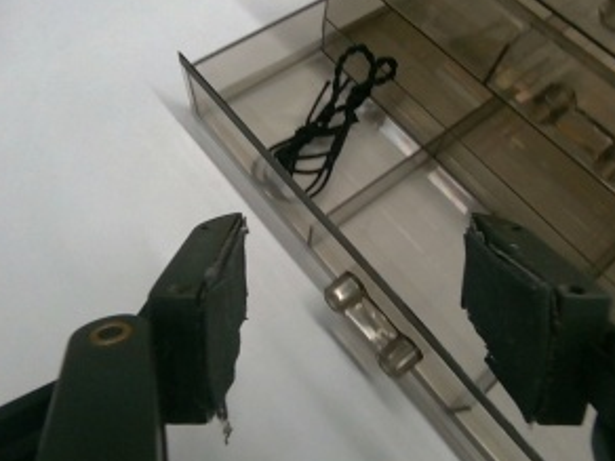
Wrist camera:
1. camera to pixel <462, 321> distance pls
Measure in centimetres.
It's about 16.1 centimetres away.
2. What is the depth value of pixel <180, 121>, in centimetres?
That's 19.0 centimetres.
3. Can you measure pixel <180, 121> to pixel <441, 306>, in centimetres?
My estimate is 12.7 centimetres.
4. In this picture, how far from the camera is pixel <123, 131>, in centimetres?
It's roughly 18.6 centimetres from the lens.
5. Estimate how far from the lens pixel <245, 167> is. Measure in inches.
It's about 7.1 inches away.
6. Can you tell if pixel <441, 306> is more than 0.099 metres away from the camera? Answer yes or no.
yes
